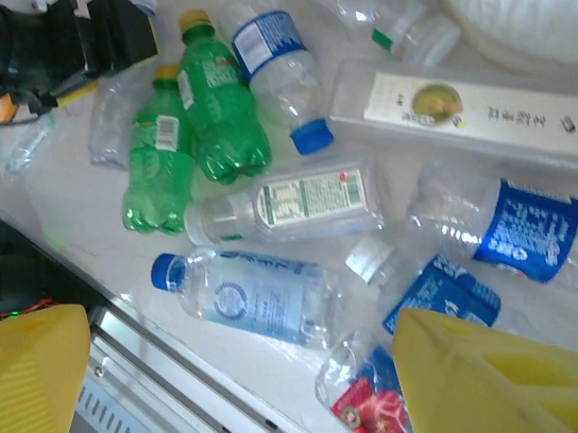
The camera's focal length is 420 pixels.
The side of the image the blue cap @ [168, 272] must move toward to reach the flat cream carton @ [472, 109] is the right.
Considering only the image's vertical axis, the way the flat cream carton @ [472, 109] lies from the blue cap @ [168, 272] is up.
